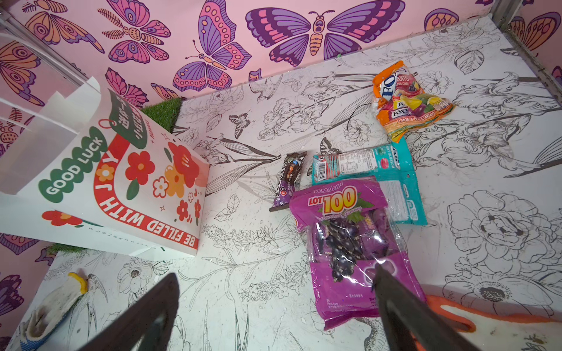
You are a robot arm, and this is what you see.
Suppose the image were accidentally flipped horizontally. Would the purple packet at pixel 289,178 then show up to the right or left of the teal packet at pixel 385,162? -> right
After a quarter turn clockwise, is the teal packet at pixel 385,162 above or below the purple packet at pixel 289,178? -> below
